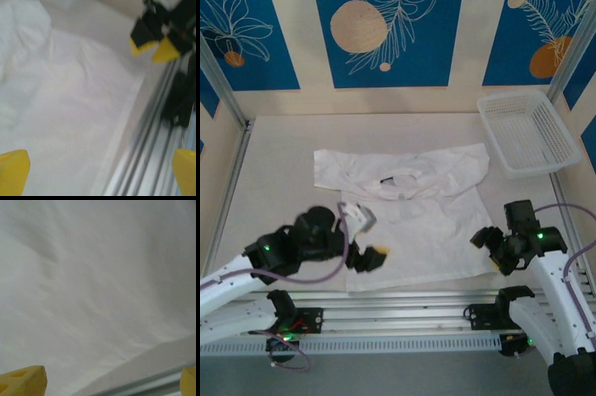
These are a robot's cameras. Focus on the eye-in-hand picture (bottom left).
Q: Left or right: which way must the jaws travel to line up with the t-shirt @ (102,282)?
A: Left for the t-shirt @ (102,282).
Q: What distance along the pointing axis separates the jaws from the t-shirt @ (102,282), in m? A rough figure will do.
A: Close to 0.10 m.
